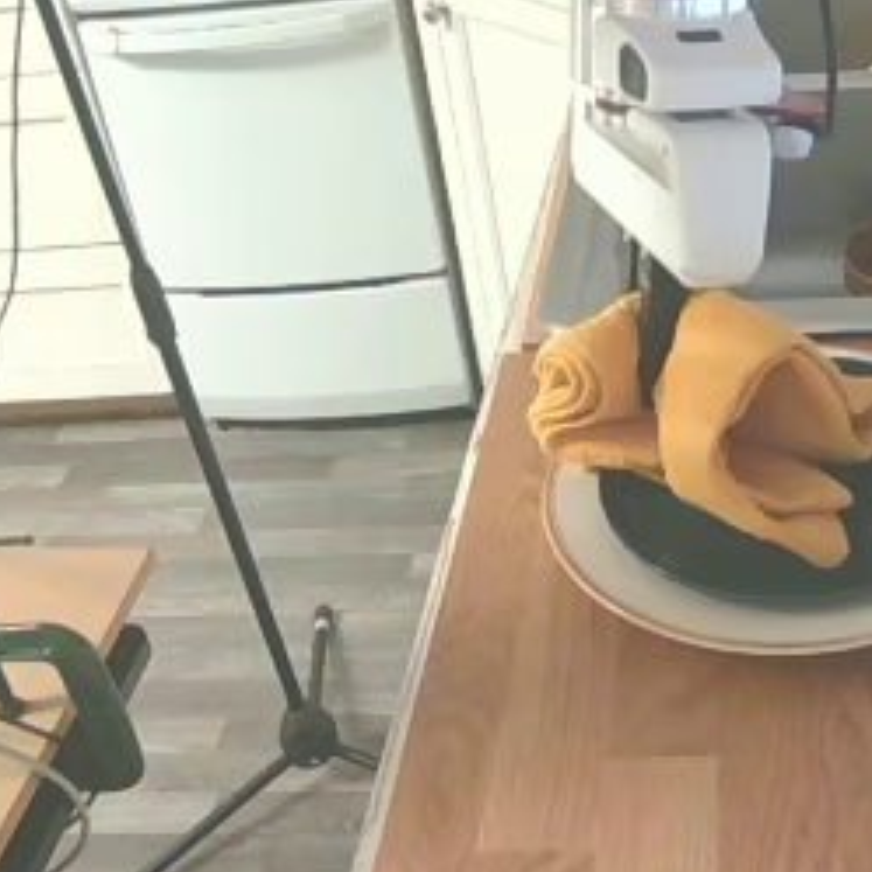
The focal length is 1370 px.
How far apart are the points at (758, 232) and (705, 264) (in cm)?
2.8
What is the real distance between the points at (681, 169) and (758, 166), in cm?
3.6
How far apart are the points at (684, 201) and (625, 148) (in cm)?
10.0
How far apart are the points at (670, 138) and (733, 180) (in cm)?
3.4
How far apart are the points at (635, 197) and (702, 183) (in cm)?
8.5
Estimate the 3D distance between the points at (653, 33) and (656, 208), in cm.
8.4
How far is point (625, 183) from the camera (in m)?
0.710
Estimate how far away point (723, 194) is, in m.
0.618
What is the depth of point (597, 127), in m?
0.751
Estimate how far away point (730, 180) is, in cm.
61.7
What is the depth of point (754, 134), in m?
0.620
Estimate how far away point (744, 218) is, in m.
0.624
